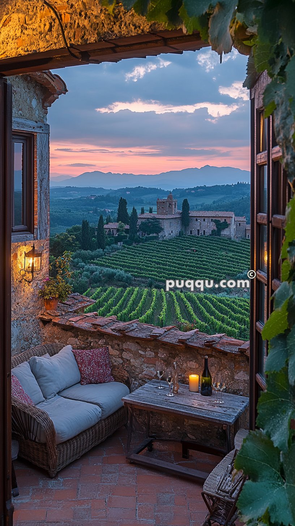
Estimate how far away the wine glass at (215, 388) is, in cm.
415.6
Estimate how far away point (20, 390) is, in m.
4.184
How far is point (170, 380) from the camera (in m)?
4.316
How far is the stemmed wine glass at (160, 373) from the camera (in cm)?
446.5
